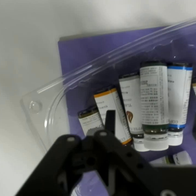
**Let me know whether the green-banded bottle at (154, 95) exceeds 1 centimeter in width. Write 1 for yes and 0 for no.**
1

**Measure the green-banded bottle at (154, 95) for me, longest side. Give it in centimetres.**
8.5 centimeters

